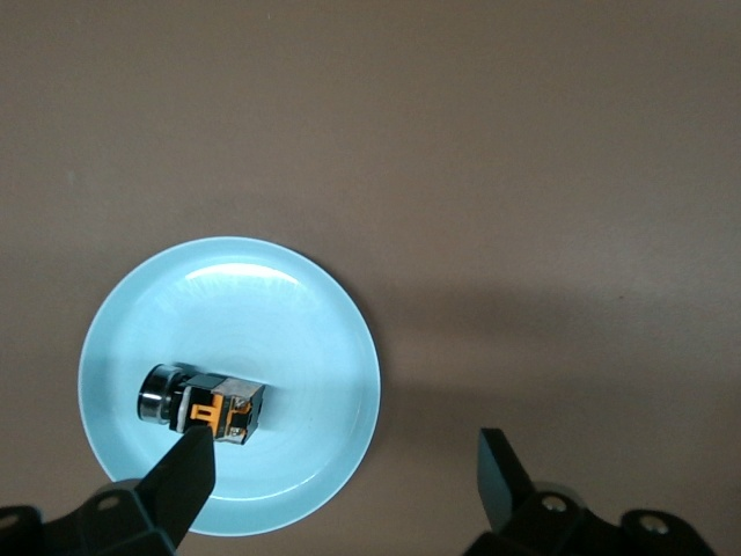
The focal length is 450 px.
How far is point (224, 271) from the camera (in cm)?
28.5
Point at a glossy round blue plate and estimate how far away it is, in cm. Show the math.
Location: (302, 313)
Edge pixels: (104, 302), (358, 463)
Apparent size = sqrt((358 - 104)^2 + (463 - 302)^2) = 301 px
Real size ≈ 18.5 cm
Distance = focal length * real size / apparent size = 450 * 18.5 / 301 = 27.7 cm
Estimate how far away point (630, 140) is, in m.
0.29
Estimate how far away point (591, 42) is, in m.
0.29
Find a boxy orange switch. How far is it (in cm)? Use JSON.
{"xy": [210, 405], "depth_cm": 25.8}
